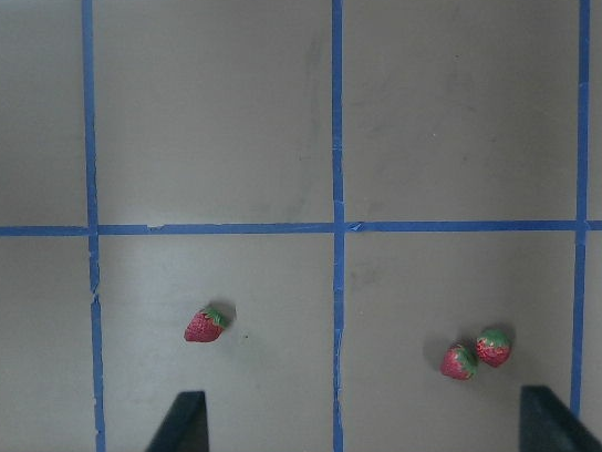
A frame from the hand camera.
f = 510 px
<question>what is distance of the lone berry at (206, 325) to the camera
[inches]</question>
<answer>19.4 inches</answer>
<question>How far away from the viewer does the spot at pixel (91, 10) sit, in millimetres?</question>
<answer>501 millimetres</answer>
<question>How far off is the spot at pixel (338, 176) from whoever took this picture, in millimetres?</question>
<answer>501 millimetres</answer>
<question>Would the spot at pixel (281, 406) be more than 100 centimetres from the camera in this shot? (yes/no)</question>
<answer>no</answer>
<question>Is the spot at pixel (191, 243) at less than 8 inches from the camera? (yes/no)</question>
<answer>no</answer>
